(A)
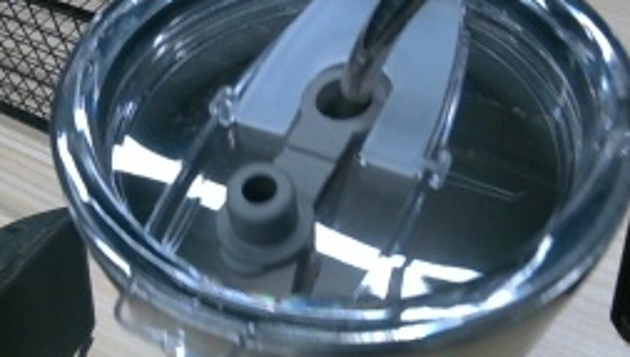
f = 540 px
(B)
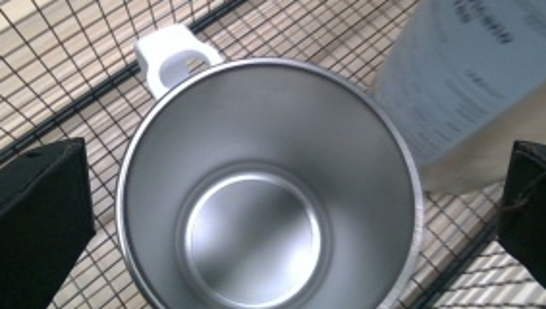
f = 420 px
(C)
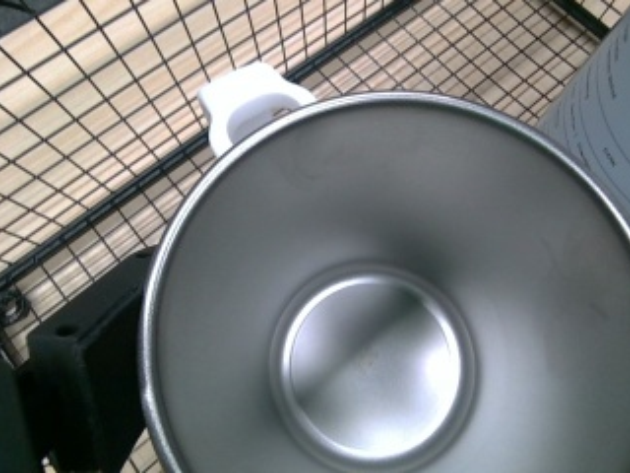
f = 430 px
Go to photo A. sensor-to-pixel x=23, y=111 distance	310 millimetres.
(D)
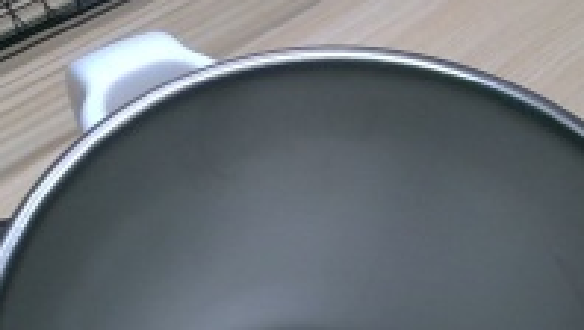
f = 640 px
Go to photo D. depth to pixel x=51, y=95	231 millimetres.
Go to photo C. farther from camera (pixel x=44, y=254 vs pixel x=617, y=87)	Pixel x=44, y=254.
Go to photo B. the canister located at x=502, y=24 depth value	122 millimetres.
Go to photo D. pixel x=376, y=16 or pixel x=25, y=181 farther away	Pixel x=376, y=16.
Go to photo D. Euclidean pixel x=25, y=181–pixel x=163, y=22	89 millimetres.
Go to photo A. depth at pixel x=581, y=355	216 millimetres.
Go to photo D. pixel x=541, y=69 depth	251 millimetres.
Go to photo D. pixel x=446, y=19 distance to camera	267 millimetres.
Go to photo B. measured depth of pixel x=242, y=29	266 millimetres.
